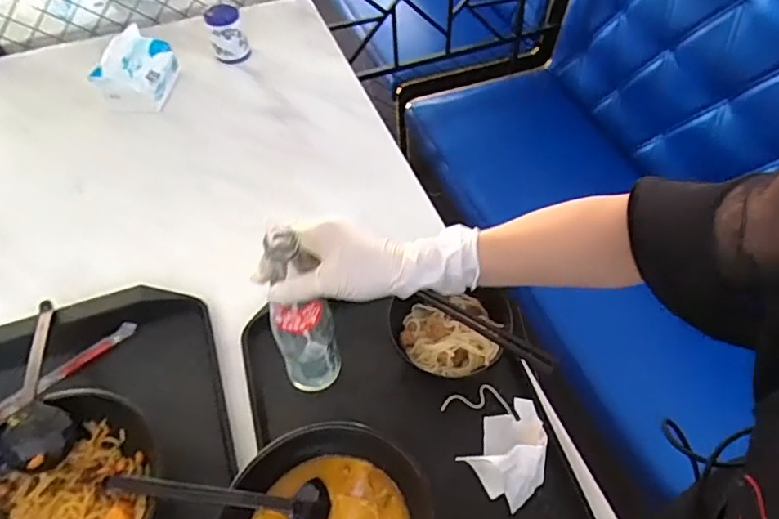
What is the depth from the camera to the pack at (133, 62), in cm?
86.7
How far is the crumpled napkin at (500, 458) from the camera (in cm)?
56.6
